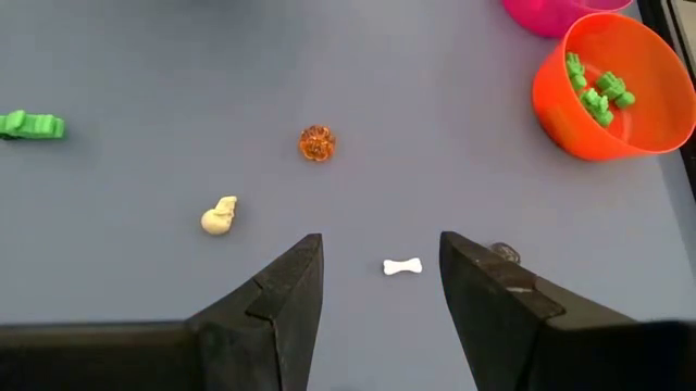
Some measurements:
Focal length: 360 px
What's the end-effector-frame vertical offset between the gripper's line and the pink bowl at 547,16 in mm? Leave out the unit. Count down as positive. -91
Left/right offset of the white bone at 395,266 with respect to the end effector in mm? Leave out the unit. Use signs: + is right. +20
Which side would I find the pink bowl at 547,16 on relative to my fingers, left or right? right
Which direction and how far sideways to align the fingertips with the orange bowl at 617,47 in mm? Leave out the unit. Count right as positive. +216
In the wrist image, what vertical offset does the orange bowl at 617,47 have from the end effector's pointing axis in mm? Leave out the unit. Count down as positive. -68
